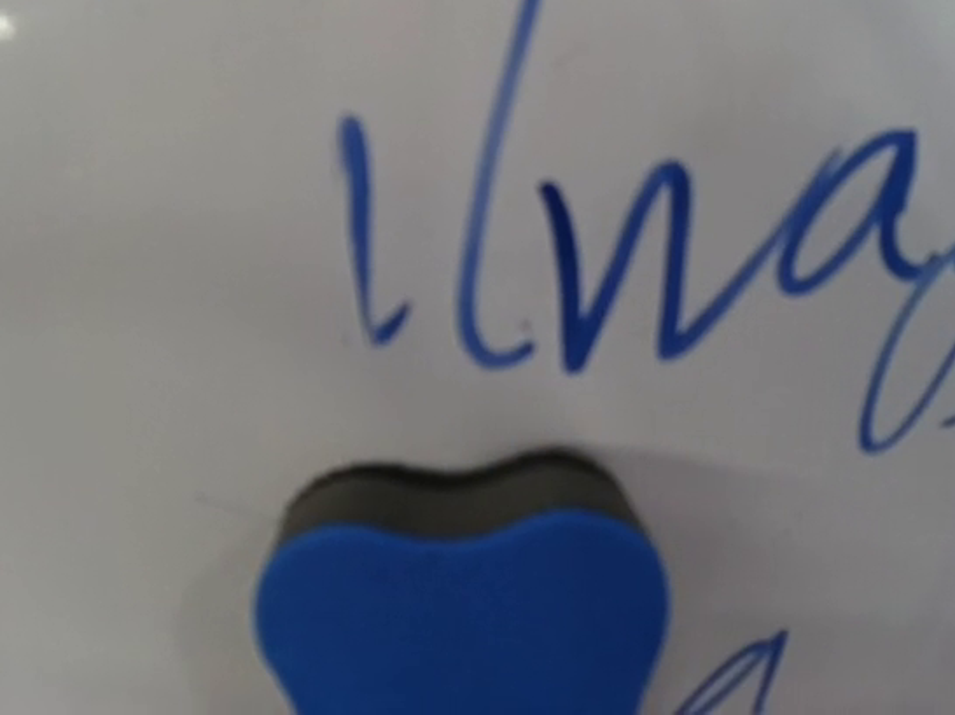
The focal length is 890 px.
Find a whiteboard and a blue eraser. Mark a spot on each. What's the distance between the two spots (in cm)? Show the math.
Whiteboard: at (305, 173), depth ≈ 8.6 cm
Blue eraser: at (502, 588), depth ≈ 8.1 cm
Difference in the image plane ≈ 4.4 cm
Depth difference = 8.6 - 8.1 = 0.5 cm
Straight-line distance = √(difference in the image plane² + depth difference²) = √(4.4² + 0.5²) = 4.4 cm
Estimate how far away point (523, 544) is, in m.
0.08
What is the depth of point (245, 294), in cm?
8.9
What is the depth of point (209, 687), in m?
0.10
